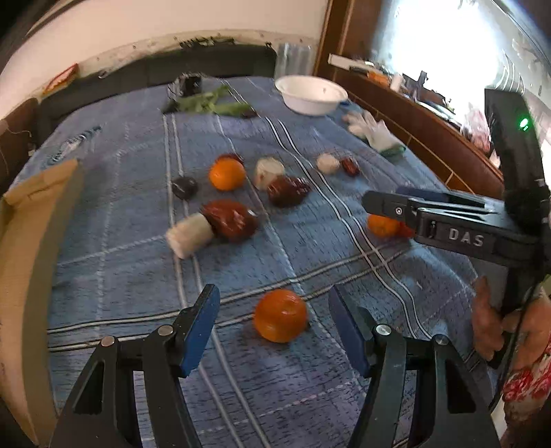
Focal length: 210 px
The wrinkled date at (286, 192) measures 1.1 inches across.
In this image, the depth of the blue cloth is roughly 3.9 inches.
